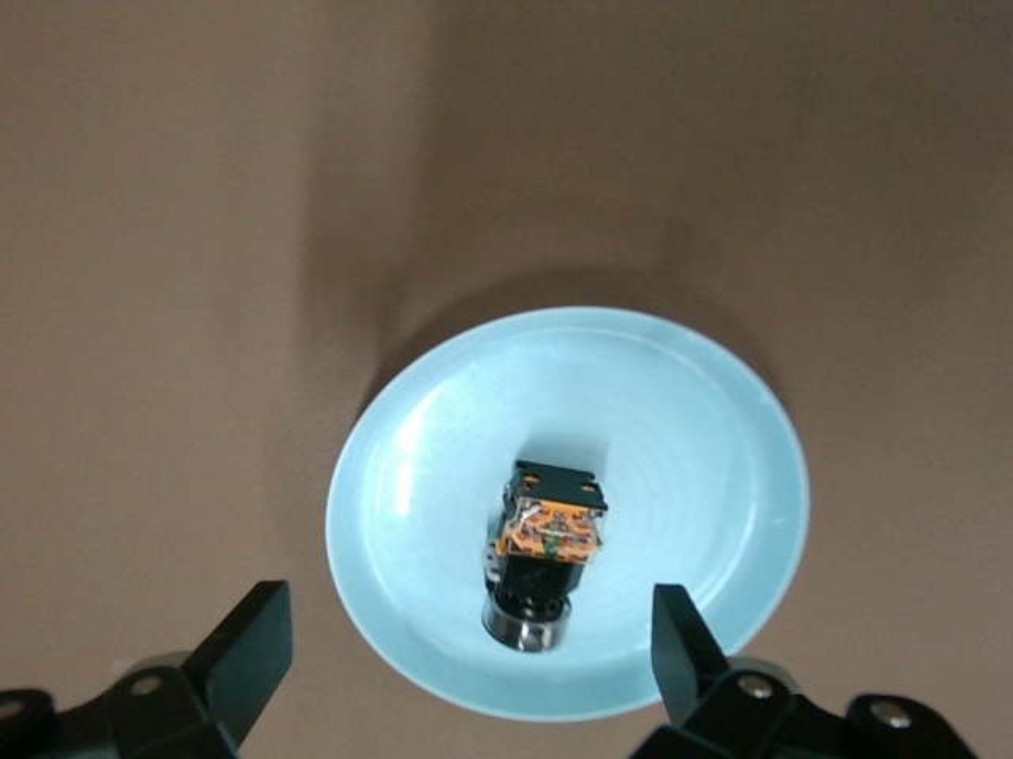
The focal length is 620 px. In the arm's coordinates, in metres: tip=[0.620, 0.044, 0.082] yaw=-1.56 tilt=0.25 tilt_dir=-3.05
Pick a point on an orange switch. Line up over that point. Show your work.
Orange switch: at (548, 544)
Spot straight below the gripper: (479, 480)
Error right in the image ≈ 0.025 m
Error up in the image ≈ -0.013 m
Image right, in the arm's axes = (cos(yaw), sin(yaw)) = (cos(-1.56), sin(-1.56)) = (0.011, -1.000)
Image up, in the arm's axes = (-sin(yaw), cos(yaw)) = (1.000, 0.011)
Move = error right × image right + error up × image up = 0.025 × (0.011, -1.000) + (-0.013) × (1.000, 0.011) = (-0.013, -0.025) m
Goal = tip + move = (0.620, 0.044) + (-0.013, -0.025) = (0.607, 0.019) m
Distance to move = √((-0.013)² + (-0.025)²) = 0.028 m
Already lined up (within 0.02 m)? 0.028 ≥ 0.02, so no
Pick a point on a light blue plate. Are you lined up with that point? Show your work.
Light blue plate: at (681, 418)
Spot straight below the gripper: (479, 480)
Error right in the image ≈ 0.076 m
Error up in the image ≈ 0.024 m
Image right, in the arm's axes = (cos(yaw), sin(yaw)) = (cos(-1.56), sin(-1.56)) = (0.011, -1.000)
Image up, in the arm's axes = (-sin(yaw), cos(yaw)) = (1.000, 0.011)
Move = error right × image right + error up × image up = 0.076 × (0.011, -1.000) + 0.024 × (1.000, 0.011) = (0.025, -0.076) m
Goal = tip + move = (0.620, 0.044) + (0.025, -0.076) = (0.645, -0.032) m
Distance to move = √(0.025² + (-0.076)²) = 0.080 m
Lined up (within 0.02 m)? 0.080 ≥ 0.02, so no
